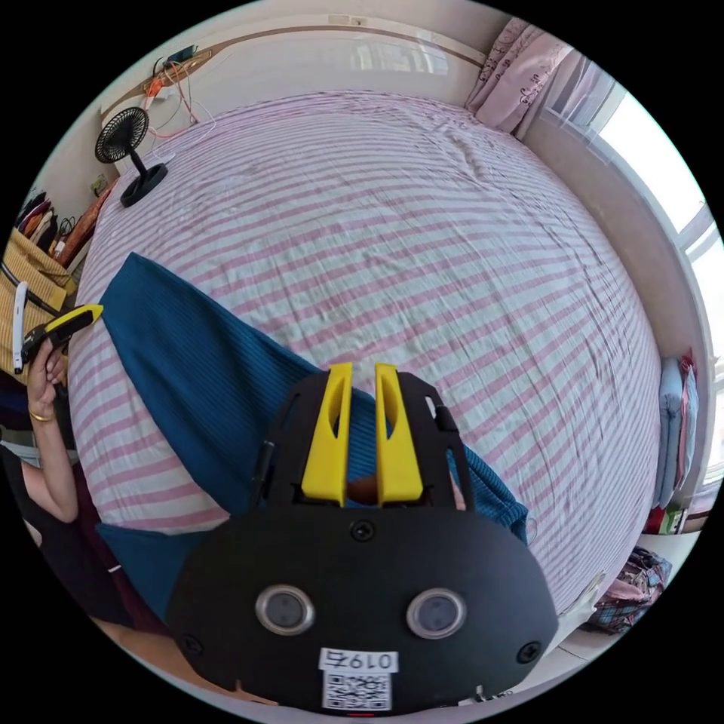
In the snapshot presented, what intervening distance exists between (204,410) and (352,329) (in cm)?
16.3

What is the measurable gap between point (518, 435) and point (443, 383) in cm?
11.5

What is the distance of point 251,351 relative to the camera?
0.574 feet

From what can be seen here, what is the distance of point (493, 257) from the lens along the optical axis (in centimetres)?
25.3

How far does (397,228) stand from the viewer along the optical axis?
0.24 meters

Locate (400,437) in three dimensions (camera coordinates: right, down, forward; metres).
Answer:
(0.013, 0.026, 0.075)

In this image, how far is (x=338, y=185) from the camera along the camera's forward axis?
251 millimetres

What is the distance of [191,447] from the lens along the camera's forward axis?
0.15 m

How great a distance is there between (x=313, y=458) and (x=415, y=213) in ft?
1.08

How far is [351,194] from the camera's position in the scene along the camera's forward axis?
0.821 ft

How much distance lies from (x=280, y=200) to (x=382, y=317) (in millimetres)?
232

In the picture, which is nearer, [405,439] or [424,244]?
[405,439]

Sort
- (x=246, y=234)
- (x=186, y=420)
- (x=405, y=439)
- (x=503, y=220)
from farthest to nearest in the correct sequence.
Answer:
(x=503, y=220) > (x=246, y=234) > (x=186, y=420) > (x=405, y=439)

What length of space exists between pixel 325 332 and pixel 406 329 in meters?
0.08

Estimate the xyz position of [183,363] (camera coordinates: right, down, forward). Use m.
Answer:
(-0.183, -0.002, 0.166)

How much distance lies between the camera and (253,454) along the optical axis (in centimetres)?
15.8

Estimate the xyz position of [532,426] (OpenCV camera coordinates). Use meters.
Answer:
(0.202, 0.072, 0.201)

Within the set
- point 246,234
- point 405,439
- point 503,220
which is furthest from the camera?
point 503,220

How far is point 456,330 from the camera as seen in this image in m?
0.22

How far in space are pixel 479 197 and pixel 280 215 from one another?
356mm

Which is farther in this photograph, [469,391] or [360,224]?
[360,224]

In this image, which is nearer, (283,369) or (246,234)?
(283,369)

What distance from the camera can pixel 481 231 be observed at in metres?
0.26
